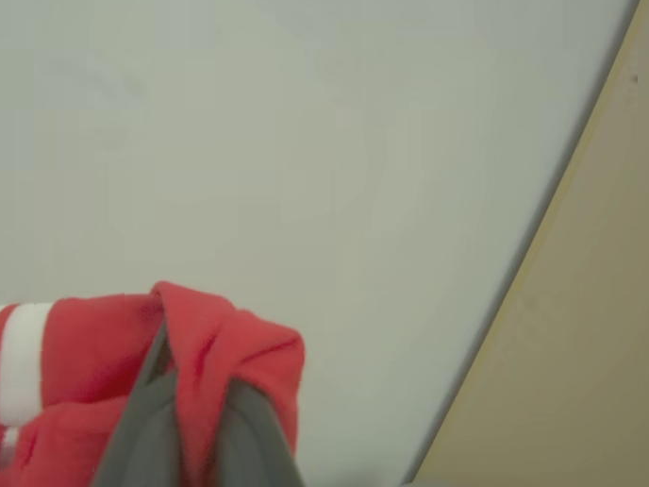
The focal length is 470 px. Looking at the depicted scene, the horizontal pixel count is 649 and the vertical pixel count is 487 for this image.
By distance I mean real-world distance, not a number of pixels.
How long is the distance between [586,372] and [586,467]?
154mm

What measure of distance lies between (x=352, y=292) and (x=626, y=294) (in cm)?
41.1

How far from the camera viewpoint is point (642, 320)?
2.455ft

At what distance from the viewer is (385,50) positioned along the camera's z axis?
0.558 meters

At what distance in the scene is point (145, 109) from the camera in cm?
42.6

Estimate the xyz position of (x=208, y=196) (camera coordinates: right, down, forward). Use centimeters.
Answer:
(-11.9, -5.0, 48.2)

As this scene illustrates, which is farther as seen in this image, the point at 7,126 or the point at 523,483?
the point at 523,483

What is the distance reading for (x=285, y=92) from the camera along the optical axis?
0.499m

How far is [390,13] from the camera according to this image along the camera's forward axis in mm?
547

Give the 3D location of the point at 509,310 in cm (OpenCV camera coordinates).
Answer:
(30.4, 11.6, 85.2)

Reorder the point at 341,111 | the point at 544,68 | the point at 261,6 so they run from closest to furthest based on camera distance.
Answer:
the point at 261,6, the point at 341,111, the point at 544,68

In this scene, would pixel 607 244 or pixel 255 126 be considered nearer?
pixel 255 126

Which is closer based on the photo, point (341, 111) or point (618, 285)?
point (341, 111)

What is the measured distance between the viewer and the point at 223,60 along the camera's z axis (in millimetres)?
456

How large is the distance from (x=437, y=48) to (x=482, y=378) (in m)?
0.560

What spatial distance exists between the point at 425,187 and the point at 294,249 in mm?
209

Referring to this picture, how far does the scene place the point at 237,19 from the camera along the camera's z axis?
45.1cm

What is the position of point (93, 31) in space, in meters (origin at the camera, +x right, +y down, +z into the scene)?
(-0.192, -0.180, 0.380)

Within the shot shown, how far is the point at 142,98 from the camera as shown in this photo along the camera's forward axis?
422mm

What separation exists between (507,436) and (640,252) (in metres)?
0.355

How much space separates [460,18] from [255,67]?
27.3 centimetres

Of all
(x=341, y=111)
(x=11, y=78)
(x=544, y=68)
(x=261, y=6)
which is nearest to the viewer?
(x=11, y=78)

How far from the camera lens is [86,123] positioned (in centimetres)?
39.5
